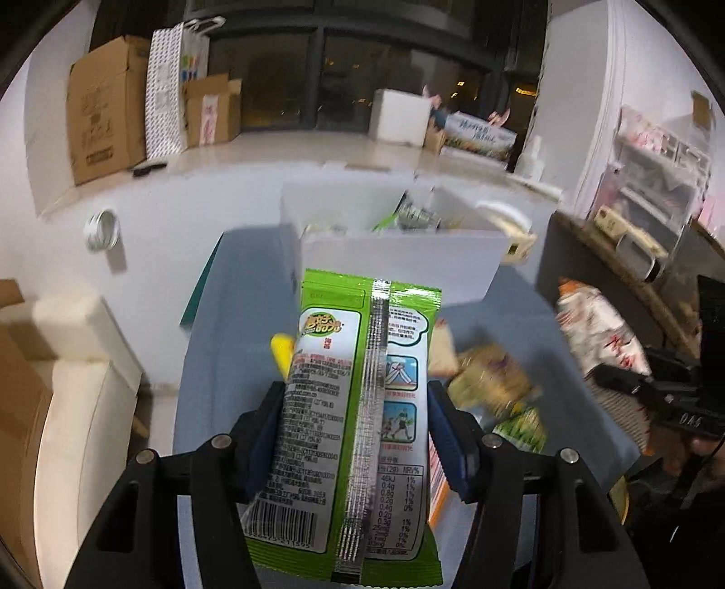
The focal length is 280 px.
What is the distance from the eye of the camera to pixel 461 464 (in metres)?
0.07

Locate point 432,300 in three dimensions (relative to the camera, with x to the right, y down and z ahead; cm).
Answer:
(3.7, -0.6, 13.3)

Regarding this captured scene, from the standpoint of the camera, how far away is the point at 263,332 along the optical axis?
1.026 ft

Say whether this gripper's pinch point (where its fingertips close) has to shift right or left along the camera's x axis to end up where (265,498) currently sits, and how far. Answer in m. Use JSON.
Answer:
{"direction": "left", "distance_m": 0.033}

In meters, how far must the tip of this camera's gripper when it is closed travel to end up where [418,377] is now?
0.03

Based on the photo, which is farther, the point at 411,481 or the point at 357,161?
the point at 357,161

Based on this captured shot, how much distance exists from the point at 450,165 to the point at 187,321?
2.558 feet

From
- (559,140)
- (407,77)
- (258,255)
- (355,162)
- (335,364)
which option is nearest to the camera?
(335,364)

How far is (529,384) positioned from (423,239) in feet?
0.70

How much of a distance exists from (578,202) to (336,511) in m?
0.96

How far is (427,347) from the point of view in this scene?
0.403 ft

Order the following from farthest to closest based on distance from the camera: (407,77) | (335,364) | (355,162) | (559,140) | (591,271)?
1. (591,271)
2. (407,77)
3. (559,140)
4. (355,162)
5. (335,364)

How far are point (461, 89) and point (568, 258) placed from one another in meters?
0.79

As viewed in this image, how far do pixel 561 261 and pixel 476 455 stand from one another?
1.00 metres

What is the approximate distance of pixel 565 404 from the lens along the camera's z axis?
0.912ft

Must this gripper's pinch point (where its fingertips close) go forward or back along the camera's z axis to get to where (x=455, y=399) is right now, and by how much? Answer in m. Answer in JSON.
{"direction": "forward", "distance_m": 0.137}

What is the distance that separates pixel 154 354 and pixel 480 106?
151.1 cm

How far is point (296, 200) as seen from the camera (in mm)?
413

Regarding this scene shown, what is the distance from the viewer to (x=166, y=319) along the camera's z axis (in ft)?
1.95

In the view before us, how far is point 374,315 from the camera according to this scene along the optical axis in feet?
0.42

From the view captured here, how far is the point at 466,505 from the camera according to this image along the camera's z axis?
191 millimetres

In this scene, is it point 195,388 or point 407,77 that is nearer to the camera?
point 195,388

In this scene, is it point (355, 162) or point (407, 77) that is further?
point (407, 77)

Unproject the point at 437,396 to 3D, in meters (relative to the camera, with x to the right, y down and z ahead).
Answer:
(0.032, 0.033, 0.106)

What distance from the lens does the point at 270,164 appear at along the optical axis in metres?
0.43

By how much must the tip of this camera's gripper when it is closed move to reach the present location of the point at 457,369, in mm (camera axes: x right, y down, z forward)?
(111, 26, 160)

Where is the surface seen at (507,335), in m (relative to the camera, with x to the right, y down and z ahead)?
(0.217, 0.032, 0.361)
